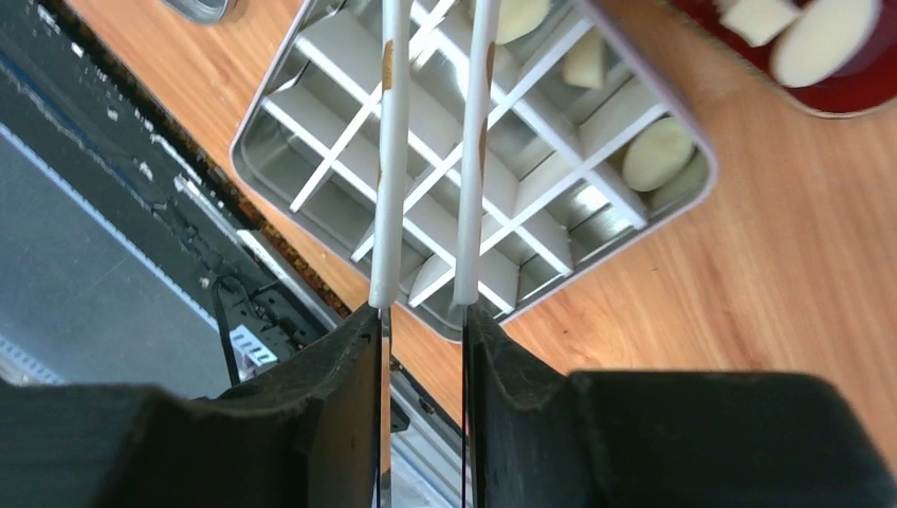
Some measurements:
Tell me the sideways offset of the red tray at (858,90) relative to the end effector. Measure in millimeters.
Right 187 millimeters
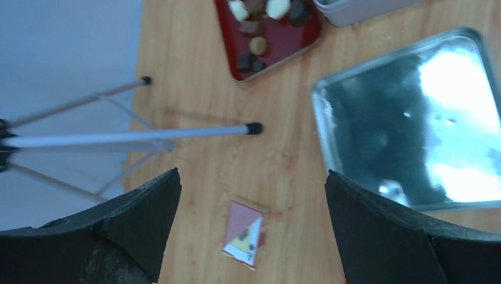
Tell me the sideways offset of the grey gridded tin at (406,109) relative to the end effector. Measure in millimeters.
Right 177 millimeters
